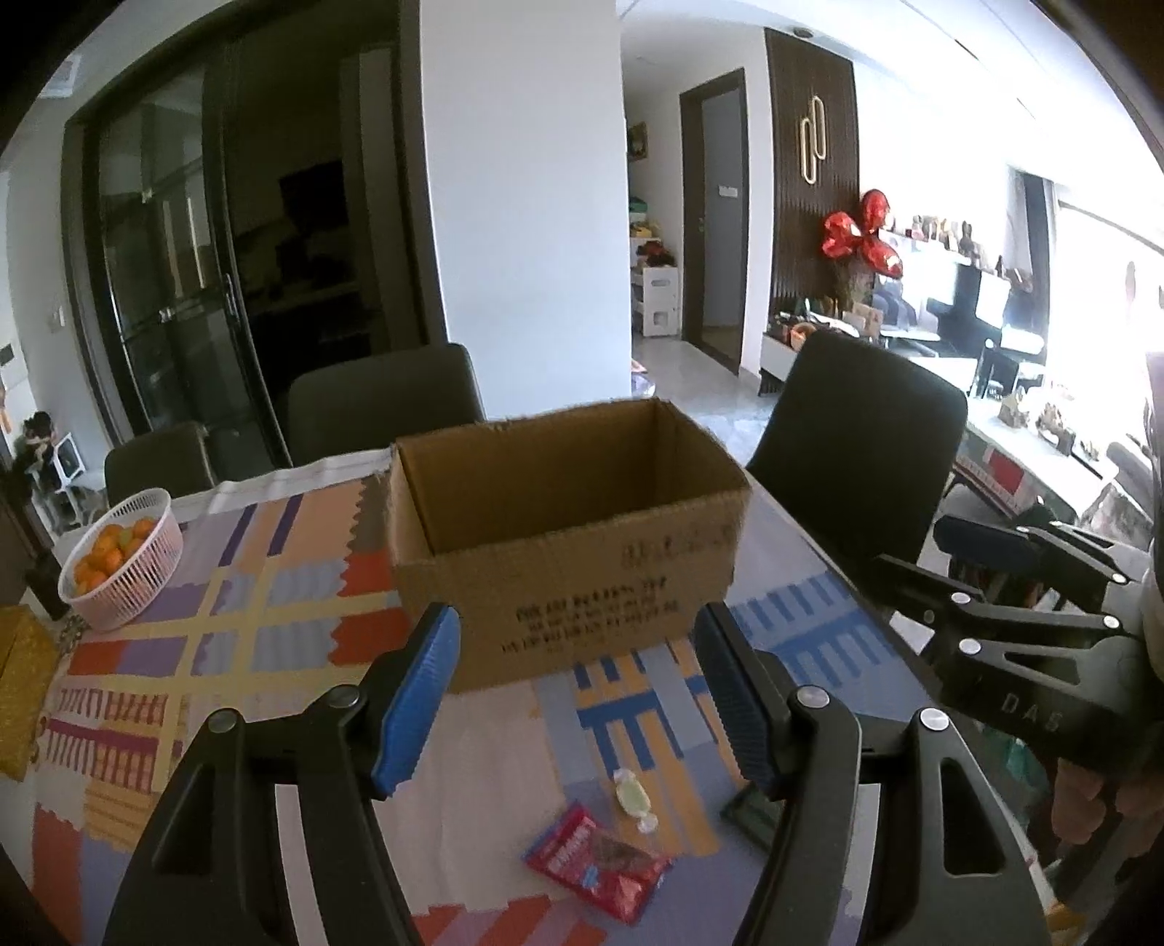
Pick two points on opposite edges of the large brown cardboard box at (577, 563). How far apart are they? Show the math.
True span ≈ 19.7 cm
Opposite edges: (548, 414), (597, 658)
Span in pixels = √((597 - 548)² + (658 - 414)²) = 249 px
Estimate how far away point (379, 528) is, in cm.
49.2
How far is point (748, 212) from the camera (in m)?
2.101
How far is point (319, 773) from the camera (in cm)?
5.4
